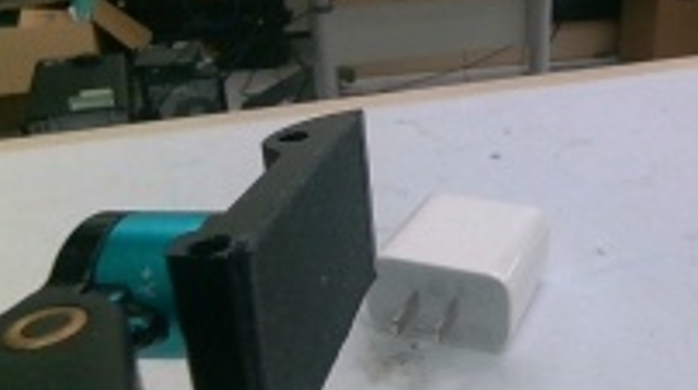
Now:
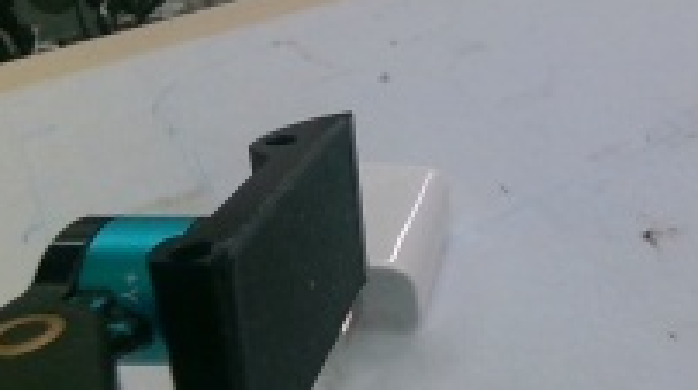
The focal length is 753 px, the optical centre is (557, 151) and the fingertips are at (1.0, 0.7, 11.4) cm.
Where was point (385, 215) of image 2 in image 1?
[480, 241]
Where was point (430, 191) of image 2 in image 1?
[531, 226]
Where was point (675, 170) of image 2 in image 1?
out of view
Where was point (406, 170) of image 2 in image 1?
[503, 207]
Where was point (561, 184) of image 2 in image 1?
[656, 254]
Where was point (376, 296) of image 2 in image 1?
[470, 307]
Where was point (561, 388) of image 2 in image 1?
out of view
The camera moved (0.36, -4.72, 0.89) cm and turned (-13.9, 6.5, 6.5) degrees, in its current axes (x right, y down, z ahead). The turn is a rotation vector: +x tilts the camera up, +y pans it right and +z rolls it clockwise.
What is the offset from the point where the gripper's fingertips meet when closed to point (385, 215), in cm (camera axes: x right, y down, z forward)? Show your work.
Match in image 1: (480, 241)
Lens distortion: small
Corrected for the turn = (480, 241) rotated by (13.9, -6.5, -6.5) degrees = (393, 71)
Shift in y = 71 - 215 = -144 px
Pixels from centre = 71 - 151 = -80 px
Depth = (focal length · move down - pixels from centre · move ahead) / shift = (753 · (-4.72) - (-80) · 0.89) / (-144) = (-3554.16 - (-71.2)) / (-144) = -3482.96 / (-144) = 24.2 cm
Right of the camera = (x - centre x) · depth / focal length = (385 - 557) · 24.2 / 753 = -5.5 cm
Down from the camera = (y - centre y) · depth / focal length = (215 - 151) · 24.2 / 753 = 2.1 cm
From the fingertips = (right, down, depth) - fingertips = (-5.5, 2.1, 24.2) - (1.0, 0.7, 11.4) = (-6.5, 1.4, 12.8) cm
Is that point where the fingertips would close? no
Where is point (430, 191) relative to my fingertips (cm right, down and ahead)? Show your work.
Match in image 1: (531, 226)
Lens distortion: small
Corrected for the turn = (531, 226) rotated by (13.9, -6.5, -6.5) degrees = (443, 50)
Shift in y = 50 - 191 = -141 px
Pixels from centre = 50 - 151 = -101 px
Depth = (focal length · move down - pixels from centre · move ahead) / shift = (753 · (-4.72) - (-101) · 0.89) / (-141) = (-3554.16 - (-89.89)) / (-141) = -3464.27 / (-141) = 24.6 cm
Right of the camera = (x - centre x) · depth / focal length = (430 - 557) · 24.6 / 753 = -4.1 cm
Down from the camera = (y - centre y) · depth / focal length = (191 - 151) · 24.6 / 753 = 1.3 cm
From the fingertips = (right, down, depth) - fingertips = (-4.1, 1.3, 24.6) - (1.0, 0.7, 11.4) = (-5.1, 0.6, 13.2) cm
Is that point where the fingertips would close? no
